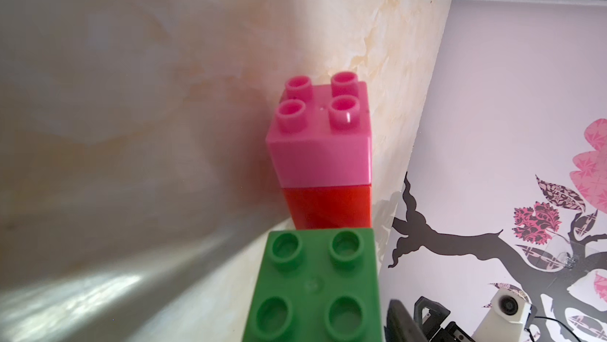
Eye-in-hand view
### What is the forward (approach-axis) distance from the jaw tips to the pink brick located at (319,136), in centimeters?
0.9 cm.

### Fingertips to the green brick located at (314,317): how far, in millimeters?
38 mm.

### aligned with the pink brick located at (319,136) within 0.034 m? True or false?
False.

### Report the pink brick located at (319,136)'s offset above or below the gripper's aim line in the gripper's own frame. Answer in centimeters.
Up by 6.5 cm.

